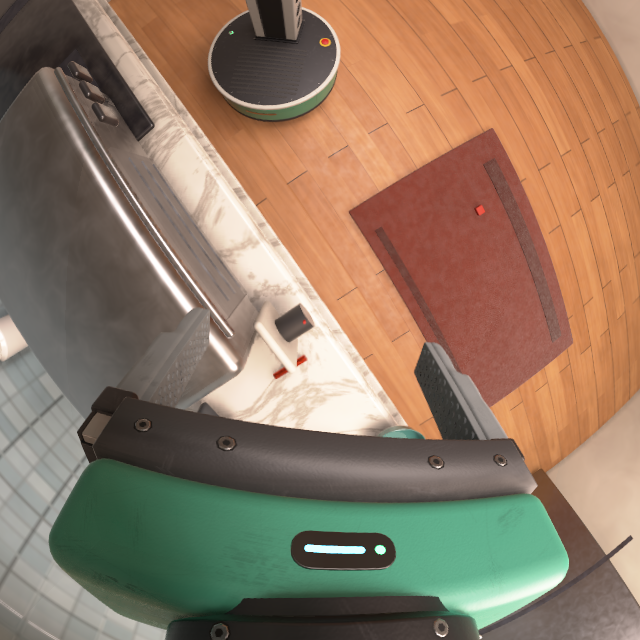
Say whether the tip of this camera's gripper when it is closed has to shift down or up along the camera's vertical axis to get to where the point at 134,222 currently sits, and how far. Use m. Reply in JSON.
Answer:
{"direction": "up", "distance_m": 0.155}

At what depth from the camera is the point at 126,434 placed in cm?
6.1

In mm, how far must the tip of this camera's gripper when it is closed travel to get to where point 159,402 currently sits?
87

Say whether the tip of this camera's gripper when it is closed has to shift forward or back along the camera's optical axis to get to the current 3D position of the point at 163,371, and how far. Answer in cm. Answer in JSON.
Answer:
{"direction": "back", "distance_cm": 6.0}

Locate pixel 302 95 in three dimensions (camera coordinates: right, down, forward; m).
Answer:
(-0.072, -0.921, 1.109)

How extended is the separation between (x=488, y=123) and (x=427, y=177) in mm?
531

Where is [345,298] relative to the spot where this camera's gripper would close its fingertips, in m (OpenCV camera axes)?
(0.133, -0.123, 1.505)

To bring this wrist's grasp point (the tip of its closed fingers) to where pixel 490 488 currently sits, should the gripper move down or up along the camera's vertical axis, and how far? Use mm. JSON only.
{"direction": "down", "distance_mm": 29}

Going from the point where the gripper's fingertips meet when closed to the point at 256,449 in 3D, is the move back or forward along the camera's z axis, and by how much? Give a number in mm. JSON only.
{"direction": "back", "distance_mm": 97}

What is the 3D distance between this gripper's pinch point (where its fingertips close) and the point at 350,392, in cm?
65.7

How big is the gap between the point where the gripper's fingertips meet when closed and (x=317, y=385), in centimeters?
63.7

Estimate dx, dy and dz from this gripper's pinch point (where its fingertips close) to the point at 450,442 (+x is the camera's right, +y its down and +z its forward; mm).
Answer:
(37, 21, -86)

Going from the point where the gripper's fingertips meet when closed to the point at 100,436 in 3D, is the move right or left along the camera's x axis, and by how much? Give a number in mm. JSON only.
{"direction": "left", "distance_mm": 48}

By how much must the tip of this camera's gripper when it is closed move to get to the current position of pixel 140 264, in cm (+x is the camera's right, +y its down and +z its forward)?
(-26.1, -9.3, 25.5)

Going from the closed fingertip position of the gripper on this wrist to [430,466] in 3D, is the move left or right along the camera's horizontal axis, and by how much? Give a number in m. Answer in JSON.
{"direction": "right", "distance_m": 0.028}

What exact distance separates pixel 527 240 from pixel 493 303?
0.430m

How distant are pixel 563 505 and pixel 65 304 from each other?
3031 millimetres

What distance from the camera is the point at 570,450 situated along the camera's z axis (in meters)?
2.191

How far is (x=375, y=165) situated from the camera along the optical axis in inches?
57.46

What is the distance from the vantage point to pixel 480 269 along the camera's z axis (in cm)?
162.1
